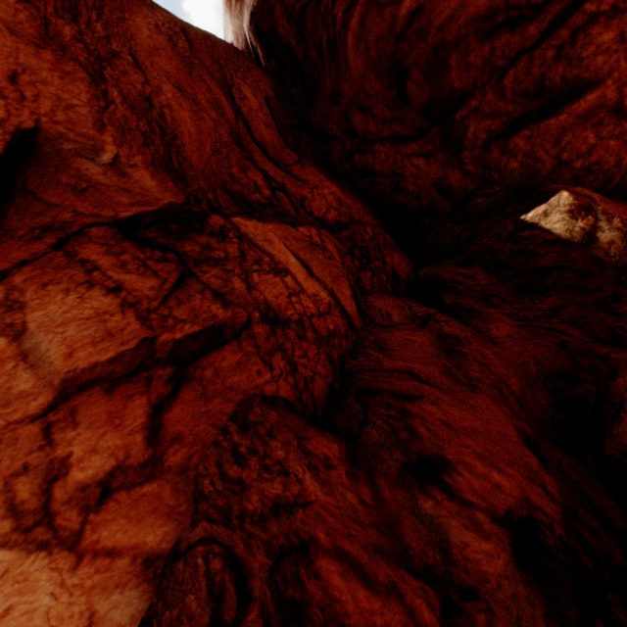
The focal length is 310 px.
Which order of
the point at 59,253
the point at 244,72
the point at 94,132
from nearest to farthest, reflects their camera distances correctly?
the point at 59,253
the point at 94,132
the point at 244,72

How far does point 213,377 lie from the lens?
3.59 metres

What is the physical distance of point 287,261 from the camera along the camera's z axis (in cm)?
531

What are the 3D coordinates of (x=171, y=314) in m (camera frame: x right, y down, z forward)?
(-1.70, 0.02, 3.76)

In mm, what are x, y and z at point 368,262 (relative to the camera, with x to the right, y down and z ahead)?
(1413, -1312, 8000)

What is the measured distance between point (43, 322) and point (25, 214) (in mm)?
1723

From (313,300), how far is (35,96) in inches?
207

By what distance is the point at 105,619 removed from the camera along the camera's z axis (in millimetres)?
2492

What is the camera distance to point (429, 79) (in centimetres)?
755

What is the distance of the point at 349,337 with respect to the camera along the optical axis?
220 inches

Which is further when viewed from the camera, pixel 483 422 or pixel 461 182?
pixel 461 182

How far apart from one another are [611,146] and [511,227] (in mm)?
2658

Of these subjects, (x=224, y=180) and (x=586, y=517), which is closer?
(x=586, y=517)

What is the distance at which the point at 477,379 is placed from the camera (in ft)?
14.9

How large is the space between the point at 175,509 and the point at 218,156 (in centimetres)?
621

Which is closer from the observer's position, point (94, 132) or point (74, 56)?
point (94, 132)

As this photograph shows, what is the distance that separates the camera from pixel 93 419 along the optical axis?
9.78 ft

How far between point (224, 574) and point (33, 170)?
544 centimetres

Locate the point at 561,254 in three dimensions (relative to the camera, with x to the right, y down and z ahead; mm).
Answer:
(4750, -1134, 5996)

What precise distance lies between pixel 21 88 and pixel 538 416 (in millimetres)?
9178

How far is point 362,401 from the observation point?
3.90 m

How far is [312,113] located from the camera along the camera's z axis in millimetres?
9984

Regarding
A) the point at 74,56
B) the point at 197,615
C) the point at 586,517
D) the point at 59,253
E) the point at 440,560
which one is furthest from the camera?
the point at 74,56
